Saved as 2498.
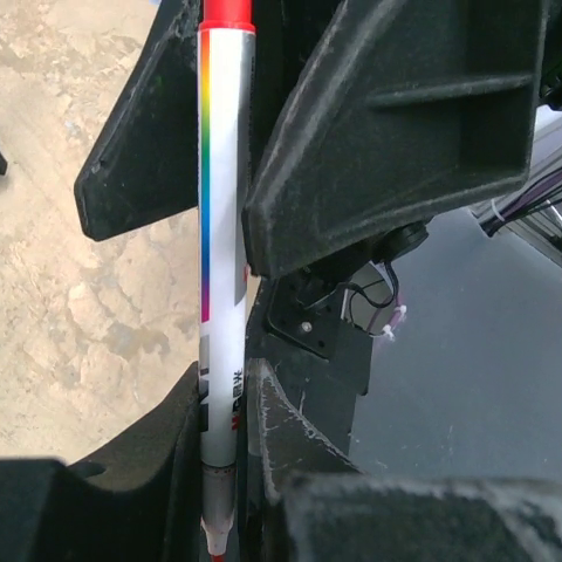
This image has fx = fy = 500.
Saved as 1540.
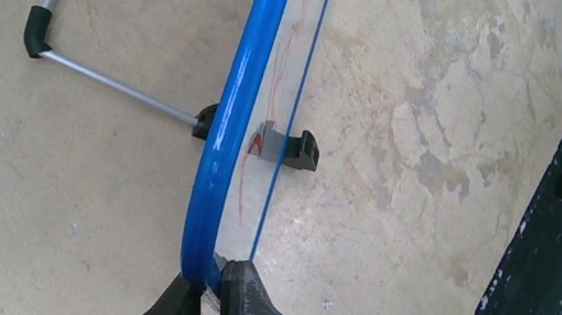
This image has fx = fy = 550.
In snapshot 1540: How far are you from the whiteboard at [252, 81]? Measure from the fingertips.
My estimate: 6.9 cm.

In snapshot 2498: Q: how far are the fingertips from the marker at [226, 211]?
6.4 cm.

